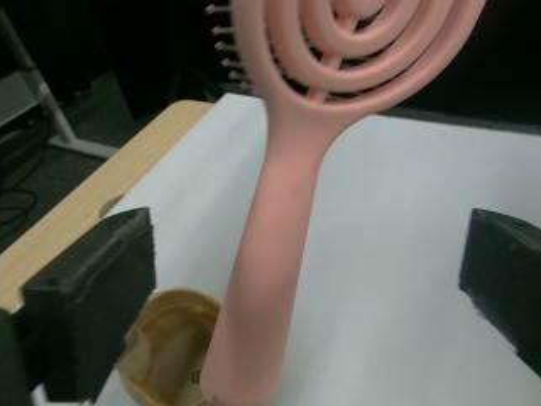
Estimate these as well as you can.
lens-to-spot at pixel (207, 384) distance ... 13.2 centimetres
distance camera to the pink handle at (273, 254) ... 11.6 centimetres
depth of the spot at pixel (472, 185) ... 38.5 centimetres
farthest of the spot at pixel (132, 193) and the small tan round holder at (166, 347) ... the spot at pixel (132, 193)
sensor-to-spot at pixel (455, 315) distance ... 28.8 centimetres
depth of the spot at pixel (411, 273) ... 31.9 centimetres
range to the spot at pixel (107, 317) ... 7.2 centimetres
